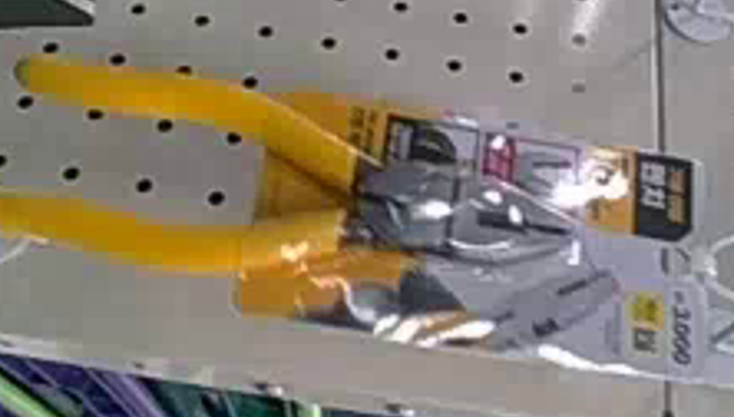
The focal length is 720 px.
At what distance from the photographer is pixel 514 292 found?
7.38 inches

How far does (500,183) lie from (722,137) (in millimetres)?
174

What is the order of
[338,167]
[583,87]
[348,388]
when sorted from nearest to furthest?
[338,167], [348,388], [583,87]

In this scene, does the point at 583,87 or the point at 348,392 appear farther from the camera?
the point at 583,87

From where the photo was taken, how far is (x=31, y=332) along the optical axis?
260mm

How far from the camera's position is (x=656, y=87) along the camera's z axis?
328 millimetres

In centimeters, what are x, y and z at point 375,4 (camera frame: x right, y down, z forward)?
(0.5, -9.6, 34.0)

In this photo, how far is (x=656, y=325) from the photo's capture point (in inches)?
7.41

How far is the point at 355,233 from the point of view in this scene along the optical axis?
0.607 feet

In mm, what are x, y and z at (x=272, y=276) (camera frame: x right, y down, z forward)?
(-23, 17, 180)

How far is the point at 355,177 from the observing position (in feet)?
0.617

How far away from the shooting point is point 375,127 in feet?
0.671

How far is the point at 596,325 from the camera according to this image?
187 millimetres

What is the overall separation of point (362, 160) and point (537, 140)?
0.055 meters

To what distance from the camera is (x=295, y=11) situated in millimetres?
335

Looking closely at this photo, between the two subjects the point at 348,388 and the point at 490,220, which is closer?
the point at 490,220

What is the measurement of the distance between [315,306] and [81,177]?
0.498ft

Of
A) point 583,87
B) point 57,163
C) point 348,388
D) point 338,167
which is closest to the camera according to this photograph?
point 338,167

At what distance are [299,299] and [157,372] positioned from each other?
0.376 ft

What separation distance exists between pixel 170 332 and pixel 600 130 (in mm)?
200

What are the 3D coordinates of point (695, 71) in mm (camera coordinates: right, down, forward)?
(158, -66, 334)

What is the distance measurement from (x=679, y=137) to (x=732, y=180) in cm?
3.0

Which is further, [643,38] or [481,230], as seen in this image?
[643,38]
